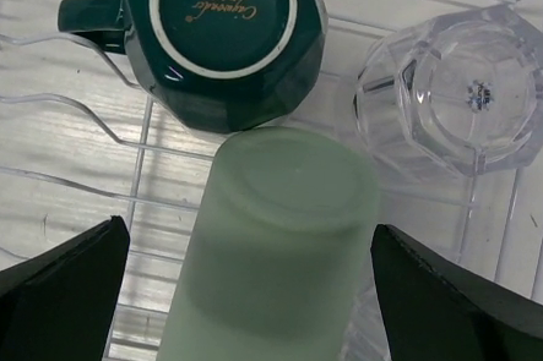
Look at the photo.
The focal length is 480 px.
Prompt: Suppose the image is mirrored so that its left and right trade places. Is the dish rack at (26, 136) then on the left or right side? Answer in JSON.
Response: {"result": "right"}

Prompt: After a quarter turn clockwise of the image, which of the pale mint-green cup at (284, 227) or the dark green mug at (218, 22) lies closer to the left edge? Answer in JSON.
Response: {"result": "the pale mint-green cup"}

